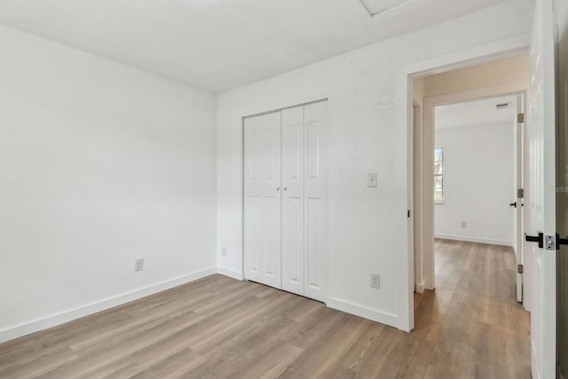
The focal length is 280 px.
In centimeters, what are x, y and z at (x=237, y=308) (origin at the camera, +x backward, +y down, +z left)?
(-264, 113, 44)

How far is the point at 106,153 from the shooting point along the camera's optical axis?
2651 mm

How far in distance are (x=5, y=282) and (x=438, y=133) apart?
23.3 feet

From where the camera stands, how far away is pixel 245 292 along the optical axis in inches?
119

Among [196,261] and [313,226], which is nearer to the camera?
[313,226]

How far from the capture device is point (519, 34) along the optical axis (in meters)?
1.78

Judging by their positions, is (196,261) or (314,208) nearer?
(314,208)

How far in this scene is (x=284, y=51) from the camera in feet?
8.20

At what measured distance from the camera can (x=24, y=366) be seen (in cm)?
182

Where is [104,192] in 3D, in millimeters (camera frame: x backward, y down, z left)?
(-2628, 26, 1705)

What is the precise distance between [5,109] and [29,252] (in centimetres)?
110

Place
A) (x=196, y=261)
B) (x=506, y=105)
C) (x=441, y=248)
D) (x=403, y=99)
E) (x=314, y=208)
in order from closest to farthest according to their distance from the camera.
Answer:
1. (x=403, y=99)
2. (x=314, y=208)
3. (x=196, y=261)
4. (x=506, y=105)
5. (x=441, y=248)

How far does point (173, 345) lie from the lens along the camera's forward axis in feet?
6.69

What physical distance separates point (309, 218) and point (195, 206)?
149 cm

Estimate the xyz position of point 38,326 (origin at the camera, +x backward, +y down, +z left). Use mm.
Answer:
(-2236, 1099, 1975)

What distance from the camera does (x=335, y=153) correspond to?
2.60 meters

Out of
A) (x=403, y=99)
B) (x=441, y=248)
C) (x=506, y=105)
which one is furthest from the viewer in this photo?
(x=441, y=248)

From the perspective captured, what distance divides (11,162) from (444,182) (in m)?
6.87

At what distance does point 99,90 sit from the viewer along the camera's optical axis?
8.52 feet

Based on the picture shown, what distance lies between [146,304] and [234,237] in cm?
120

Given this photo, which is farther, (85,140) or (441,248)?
(441,248)

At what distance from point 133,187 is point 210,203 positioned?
1.01 metres

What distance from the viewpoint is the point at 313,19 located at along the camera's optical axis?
2.01 metres
